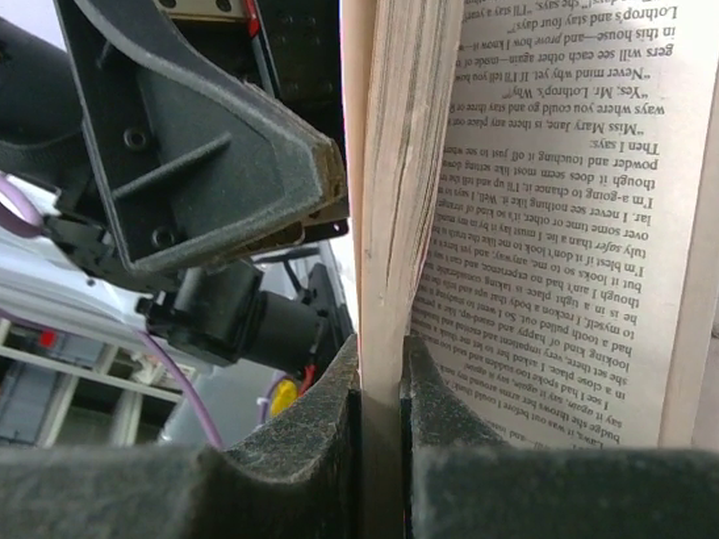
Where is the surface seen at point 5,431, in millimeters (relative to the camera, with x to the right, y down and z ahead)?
(-1537, 710, 2614)

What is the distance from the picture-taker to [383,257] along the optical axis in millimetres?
110

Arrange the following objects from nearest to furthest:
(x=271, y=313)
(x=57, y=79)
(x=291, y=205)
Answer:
(x=291, y=205)
(x=57, y=79)
(x=271, y=313)

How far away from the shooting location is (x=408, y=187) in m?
0.112

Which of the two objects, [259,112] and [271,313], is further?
[271,313]

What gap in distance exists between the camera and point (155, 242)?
17.0 cm

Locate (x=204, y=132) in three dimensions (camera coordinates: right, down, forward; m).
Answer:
(-0.041, -0.037, 0.156)

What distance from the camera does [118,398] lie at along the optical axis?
276.9 cm

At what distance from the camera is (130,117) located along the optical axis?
0.173 metres

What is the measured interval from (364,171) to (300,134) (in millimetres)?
26

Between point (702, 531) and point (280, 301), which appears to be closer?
point (702, 531)

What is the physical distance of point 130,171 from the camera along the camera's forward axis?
170mm

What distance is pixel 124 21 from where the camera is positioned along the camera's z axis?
15.5 cm

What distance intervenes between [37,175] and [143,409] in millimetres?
2763

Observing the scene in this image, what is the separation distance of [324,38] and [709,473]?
208 millimetres

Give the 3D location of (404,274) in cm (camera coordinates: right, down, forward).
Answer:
(0.9, 0.1, 11.2)

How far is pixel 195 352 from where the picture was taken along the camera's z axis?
1.525 ft

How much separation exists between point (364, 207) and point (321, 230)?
0.105 metres

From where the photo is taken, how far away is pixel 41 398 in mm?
2698

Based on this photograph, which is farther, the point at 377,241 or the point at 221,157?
the point at 221,157

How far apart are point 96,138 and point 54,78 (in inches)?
3.70

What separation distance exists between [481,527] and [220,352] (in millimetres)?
451

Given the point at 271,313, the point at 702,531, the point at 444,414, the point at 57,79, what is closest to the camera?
the point at 702,531
